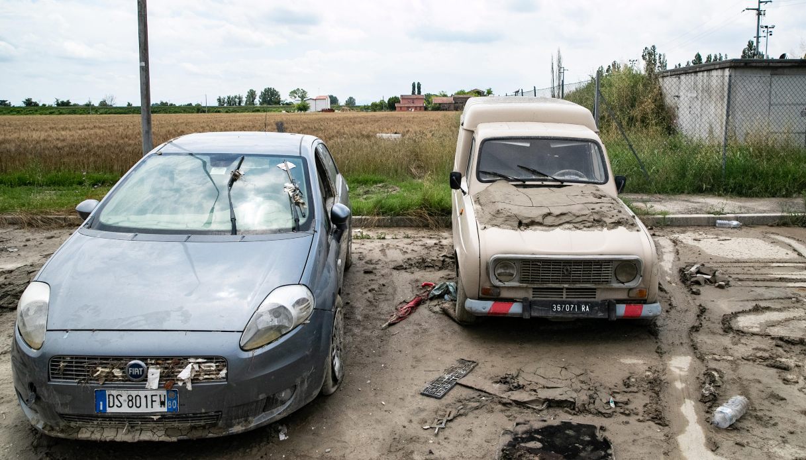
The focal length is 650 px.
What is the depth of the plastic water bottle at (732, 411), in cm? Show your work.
Edges: (713, 425), (747, 399)
True size ≈ 27.9 cm
Size in the image = √((747 − 713)² + (425 − 399)²) = 43 px
Distance = focal length × true size ÷ size in the image = 650 × 27.9 ÷ 43 = 421.7 cm
